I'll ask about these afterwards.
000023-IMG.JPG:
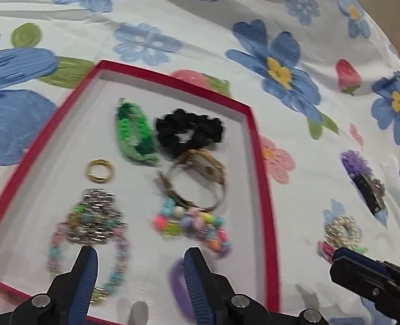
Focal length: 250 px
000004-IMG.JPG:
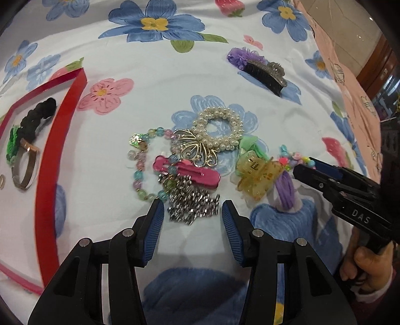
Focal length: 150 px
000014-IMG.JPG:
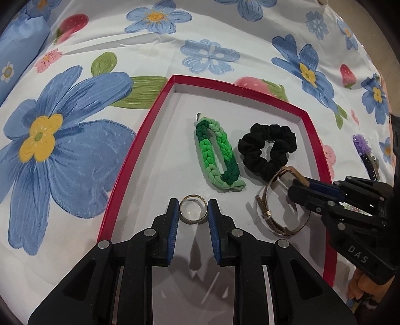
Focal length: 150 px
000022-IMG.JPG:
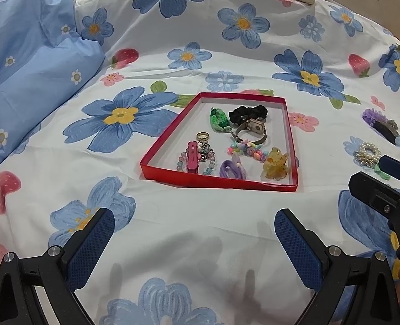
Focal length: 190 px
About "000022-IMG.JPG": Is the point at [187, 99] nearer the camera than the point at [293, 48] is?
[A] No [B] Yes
B
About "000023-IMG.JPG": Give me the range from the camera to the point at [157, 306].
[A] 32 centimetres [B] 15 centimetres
B
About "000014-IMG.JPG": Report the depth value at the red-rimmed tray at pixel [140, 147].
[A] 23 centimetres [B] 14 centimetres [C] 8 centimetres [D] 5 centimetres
B
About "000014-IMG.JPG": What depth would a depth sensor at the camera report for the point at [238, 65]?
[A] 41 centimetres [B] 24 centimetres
B
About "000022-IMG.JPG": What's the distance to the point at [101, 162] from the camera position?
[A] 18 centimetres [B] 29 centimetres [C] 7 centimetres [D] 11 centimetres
B
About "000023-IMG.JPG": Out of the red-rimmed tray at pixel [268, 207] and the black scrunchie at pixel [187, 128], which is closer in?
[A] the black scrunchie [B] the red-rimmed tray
B
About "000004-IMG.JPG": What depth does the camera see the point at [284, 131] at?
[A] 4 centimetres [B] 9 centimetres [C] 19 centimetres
C
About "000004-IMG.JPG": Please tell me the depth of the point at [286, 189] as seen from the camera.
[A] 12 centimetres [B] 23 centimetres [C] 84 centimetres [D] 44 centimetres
A
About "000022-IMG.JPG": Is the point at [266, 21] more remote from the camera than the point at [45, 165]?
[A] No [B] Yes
B
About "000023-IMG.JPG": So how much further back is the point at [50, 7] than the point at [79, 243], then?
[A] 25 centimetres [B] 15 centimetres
B
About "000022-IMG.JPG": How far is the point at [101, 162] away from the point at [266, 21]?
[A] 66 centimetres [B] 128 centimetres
A
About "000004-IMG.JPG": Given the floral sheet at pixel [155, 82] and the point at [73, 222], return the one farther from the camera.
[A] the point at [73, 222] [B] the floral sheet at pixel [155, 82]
B
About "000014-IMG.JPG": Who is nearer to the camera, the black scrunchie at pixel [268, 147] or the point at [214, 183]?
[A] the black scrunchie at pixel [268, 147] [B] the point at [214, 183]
B
